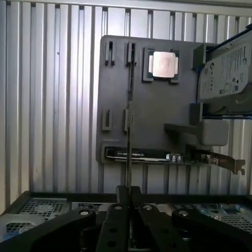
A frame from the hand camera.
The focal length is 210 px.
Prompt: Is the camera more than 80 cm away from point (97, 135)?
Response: No

